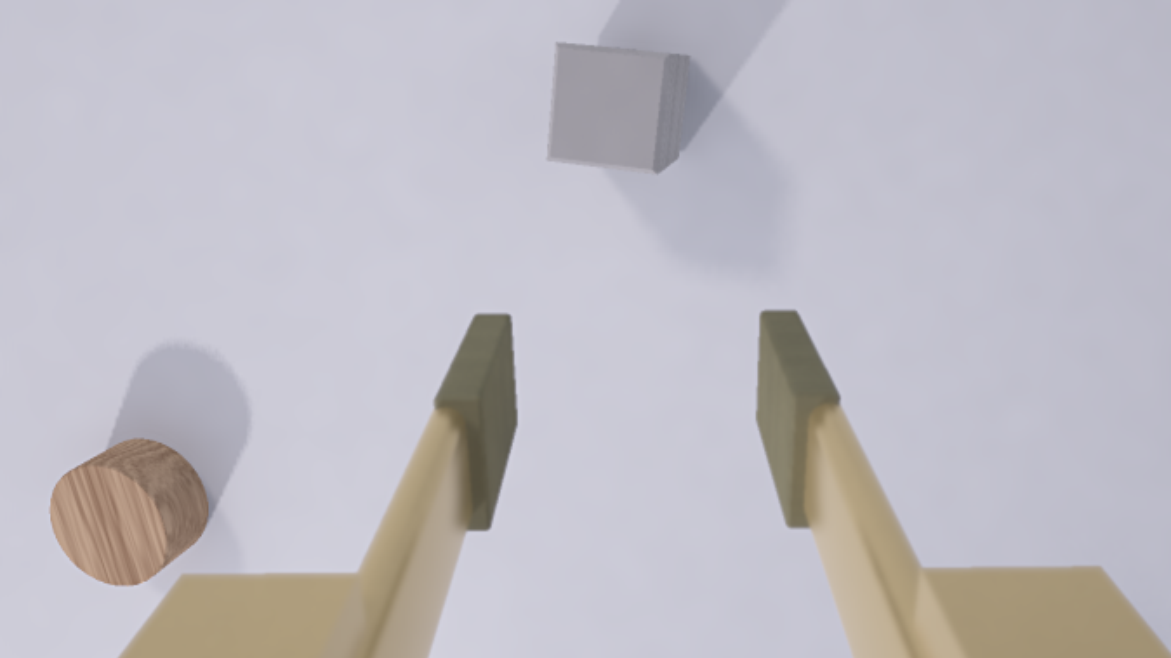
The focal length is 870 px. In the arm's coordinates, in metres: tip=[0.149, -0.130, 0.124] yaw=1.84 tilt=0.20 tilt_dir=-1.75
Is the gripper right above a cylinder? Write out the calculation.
Cylinder: pixel (129, 511)
Going straight down, the gripper lands at: (706, 237)
Gap right in the image ~ -0.191 m
Gap up in the image ~ -0.092 m
Image right, in the arm's axes = (cos(yaw), sin(yaw)) = (cos(1.84), sin(1.84)) = (-0.266, 0.964)
Image up, in the arm's axes = (-sin(yaw), cos(yaw)) = (-0.964, -0.266)
Move = gap right * image right + gap up * image up = -0.191 * (-0.266, 0.964) + (-0.092) * (-0.964, -0.266) = (0.139, -0.160) m
New position = tip + move = (0.149, -0.130) + (0.139, -0.160) = (0.288, -0.290) m
Distance to move = sqrt(0.139**2 + (-0.160)**2) = 0.212 m
Lined up (within 0.02 m)? 0.212 >= 0.02, so no
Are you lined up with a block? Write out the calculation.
Block: pixel (617, 108)
Going straight down, the gripper lands at: (706, 237)
Gap right in the image ~ -0.018 m
Gap up in the image ~ 0.040 m
Image right, in the arm's axes = (cos(yaw), sin(yaw)) = (cos(1.84), sin(1.84)) = (-0.266, 0.964)
Image up, in the arm's axes = (-sin(yaw), cos(yaw)) = (-0.964, -0.266)
Move = gap right * image right + gap up * image up = -0.018 * (-0.266, 0.964) + 0.040 * (-0.964, -0.266) = (-0.034, -0.028) m
New position = tip + move = (0.149, -0.130) + (-0.034, -0.028) = (0.115, -0.158) m
Distance to move = sqrt((-0.034)**2 + (-0.028)**2) = 0.044 m
Lined up (within 0.02 m)? 0.044 >= 0.02, so no
